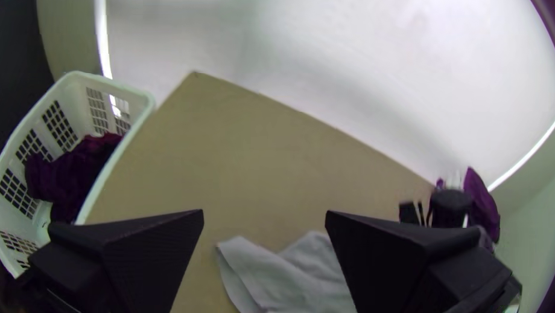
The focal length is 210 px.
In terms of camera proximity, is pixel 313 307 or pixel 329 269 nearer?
pixel 313 307

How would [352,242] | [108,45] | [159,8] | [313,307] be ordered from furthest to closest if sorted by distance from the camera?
1. [108,45]
2. [159,8]
3. [313,307]
4. [352,242]

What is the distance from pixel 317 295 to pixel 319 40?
21.79 inches

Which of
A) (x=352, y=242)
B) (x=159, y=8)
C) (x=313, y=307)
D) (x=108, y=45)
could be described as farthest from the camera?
(x=108, y=45)

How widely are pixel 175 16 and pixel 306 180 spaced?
0.558 m

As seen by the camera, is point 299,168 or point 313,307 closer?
point 313,307

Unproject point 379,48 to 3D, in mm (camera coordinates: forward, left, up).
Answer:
(443, -268, 280)

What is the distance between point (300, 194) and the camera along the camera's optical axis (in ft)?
1.369

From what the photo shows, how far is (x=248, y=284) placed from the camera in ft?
0.932

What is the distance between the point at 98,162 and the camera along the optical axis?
0.473 m

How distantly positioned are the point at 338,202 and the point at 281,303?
0.250m

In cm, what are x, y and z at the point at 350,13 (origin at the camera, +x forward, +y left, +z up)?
(39.2, -18.0, 34.2)

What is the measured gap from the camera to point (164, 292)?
5.8cm

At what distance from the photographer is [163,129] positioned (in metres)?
0.387

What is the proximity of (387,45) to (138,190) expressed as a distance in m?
0.645

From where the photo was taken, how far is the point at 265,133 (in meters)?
0.475

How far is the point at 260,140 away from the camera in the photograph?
0.460 m

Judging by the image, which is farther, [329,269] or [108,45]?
[108,45]

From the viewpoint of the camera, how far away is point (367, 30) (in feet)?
1.360

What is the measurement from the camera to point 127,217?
0.269 meters

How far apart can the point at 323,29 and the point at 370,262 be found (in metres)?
0.523

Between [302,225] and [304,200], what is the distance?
0.052 m

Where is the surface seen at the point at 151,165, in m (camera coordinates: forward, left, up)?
(0.336, 0.234, -0.015)
